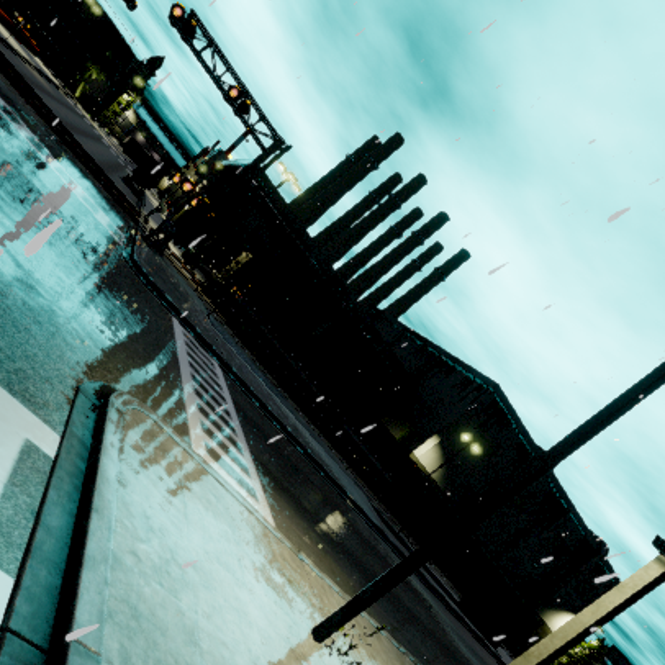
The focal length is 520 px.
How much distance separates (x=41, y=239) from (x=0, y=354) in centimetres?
627

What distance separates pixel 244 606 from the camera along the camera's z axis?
650 centimetres

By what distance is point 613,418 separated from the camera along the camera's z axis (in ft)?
27.2

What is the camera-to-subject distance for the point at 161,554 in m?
5.55

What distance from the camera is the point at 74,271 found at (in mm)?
11697

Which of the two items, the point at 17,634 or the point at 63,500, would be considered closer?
the point at 17,634

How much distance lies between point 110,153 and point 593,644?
86684mm

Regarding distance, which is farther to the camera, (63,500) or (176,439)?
(176,439)

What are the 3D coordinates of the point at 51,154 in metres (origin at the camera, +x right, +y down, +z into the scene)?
(-11.89, -7.42, 21.16)

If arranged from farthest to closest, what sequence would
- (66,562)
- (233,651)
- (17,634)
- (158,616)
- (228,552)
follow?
(228,552)
(233,651)
(158,616)
(66,562)
(17,634)

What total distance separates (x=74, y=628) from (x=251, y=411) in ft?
52.1

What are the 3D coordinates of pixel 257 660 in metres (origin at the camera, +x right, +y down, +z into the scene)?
(-0.89, 3.84, 5.80)

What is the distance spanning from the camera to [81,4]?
7891cm

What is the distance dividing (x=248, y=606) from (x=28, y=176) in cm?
1377

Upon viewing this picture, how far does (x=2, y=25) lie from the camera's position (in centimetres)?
4912

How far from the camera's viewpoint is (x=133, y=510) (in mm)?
5692

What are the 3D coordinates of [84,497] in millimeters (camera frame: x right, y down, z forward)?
(-2686, 1773, 5217)

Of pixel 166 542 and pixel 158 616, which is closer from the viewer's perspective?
pixel 158 616

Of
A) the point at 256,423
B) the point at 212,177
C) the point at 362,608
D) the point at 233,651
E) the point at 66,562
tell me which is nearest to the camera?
the point at 66,562

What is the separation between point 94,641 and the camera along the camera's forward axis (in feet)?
12.0

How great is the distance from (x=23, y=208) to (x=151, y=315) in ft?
16.7

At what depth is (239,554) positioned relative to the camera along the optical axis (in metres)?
7.62

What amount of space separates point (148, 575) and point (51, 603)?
1.26 metres
